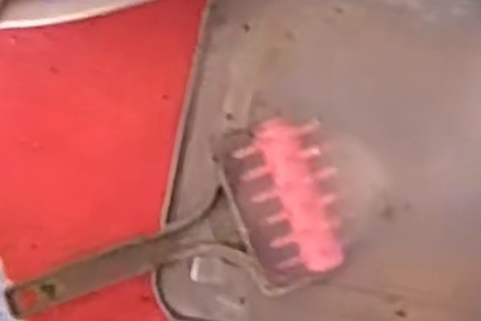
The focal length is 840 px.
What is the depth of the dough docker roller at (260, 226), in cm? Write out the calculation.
Edge pixels: (5, 291), (345, 259)
Actual size ≈ 19.6 cm
Size in pixels = √((345 - 5)² + (291 - 259)²) = 342 px
Distance from the camera = focal length × actual size / size in pixels = 840 × 19.6 / 342 = 48.1 cm
